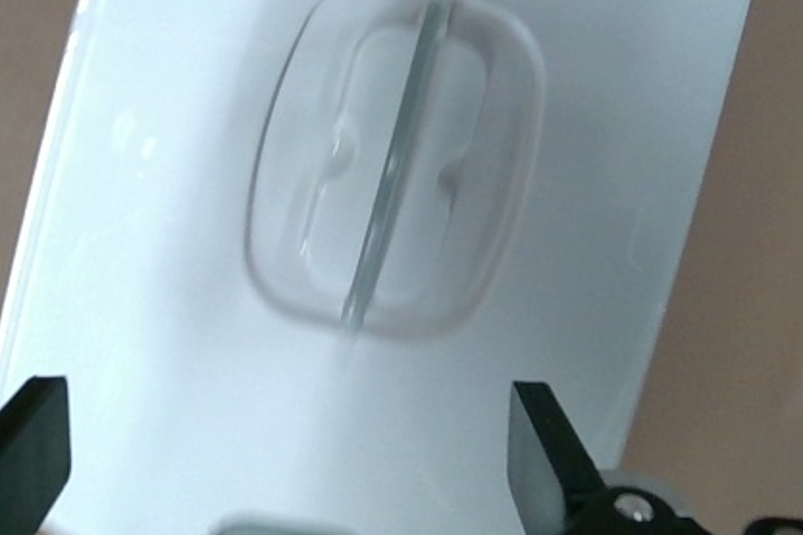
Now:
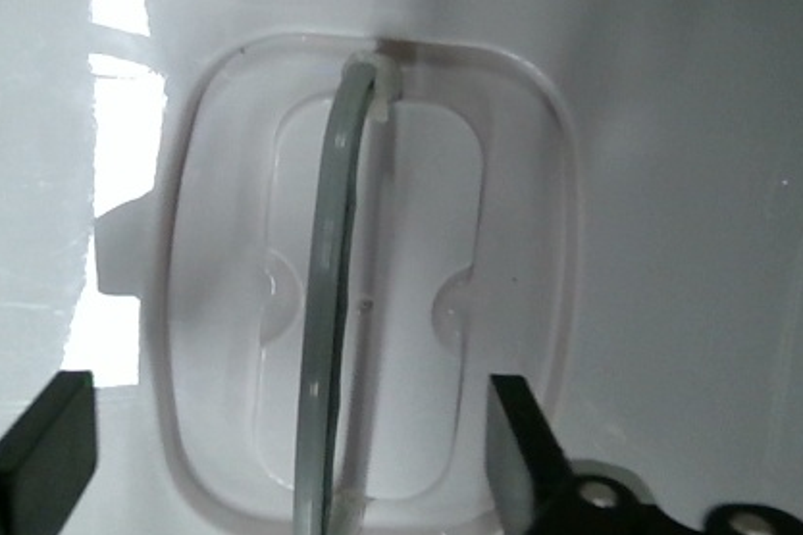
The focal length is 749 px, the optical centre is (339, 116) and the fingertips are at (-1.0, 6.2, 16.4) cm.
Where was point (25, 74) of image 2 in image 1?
out of view
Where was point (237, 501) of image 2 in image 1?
[280, 290]
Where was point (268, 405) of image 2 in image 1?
[317, 228]
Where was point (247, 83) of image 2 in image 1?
[345, 8]
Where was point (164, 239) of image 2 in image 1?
[271, 97]
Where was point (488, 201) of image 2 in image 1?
[485, 114]
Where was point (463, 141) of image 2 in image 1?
[477, 71]
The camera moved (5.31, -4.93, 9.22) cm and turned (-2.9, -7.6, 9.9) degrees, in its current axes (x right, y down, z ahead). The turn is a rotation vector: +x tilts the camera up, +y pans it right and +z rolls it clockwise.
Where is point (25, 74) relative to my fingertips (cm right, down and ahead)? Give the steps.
In image 1: out of view, so can't triangulate
Estimated depth ~ 17.9 cm
Right of the camera = (x - centre x) * depth / focal length = (25 - 339) * 17.9 / 749 = -7.5 cm
Down from the camera = (y - centre y) * depth / focal length = (74 - 116) * 17.9 / 749 = -1.0 cm
From the fingertips = (right, down, depth) - fingertips = (-7.5, -1.0, 17.9) - (-1.0, 6.2, 16.4) = (-6.5, -7.2, 1.5) cm
Between the fingers? no
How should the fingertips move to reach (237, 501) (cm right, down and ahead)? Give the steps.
In image 1: (280, 290)
Lens distortion: small
Without the rotation = (280, 290) rotated by (2.9, 7.6, -9.9) degrees = (406, 250)
Shift in y = 250 - 501 = -251 px
Pixels from centre = 250 - 116 = 134 px
Depth = (focal length * move down - pixels from centre * move ahead) / shift = (749 * (-4.93) - 134 * 9.22) / (-251) = (-3692.57 - 1235.48) / (-251) = -4928.05 / (-251) = 19.6 cm
Right of the camera = (x - centre x) * depth / focal length = (237 - 339) * 19.6 / 749 = -2.7 cm
Down from the camera = (y - centre y) * depth / focal length = (501 - 116) * 19.6 / 749 = 10.1 cm
From the fingertips = (right, down, depth) - fingertips = (-2.7, 10.1, 19.6) - (-1.0, 6.2, 16.4) = (-1.7, 3.9, 3.2) cm
Between the fingers? no
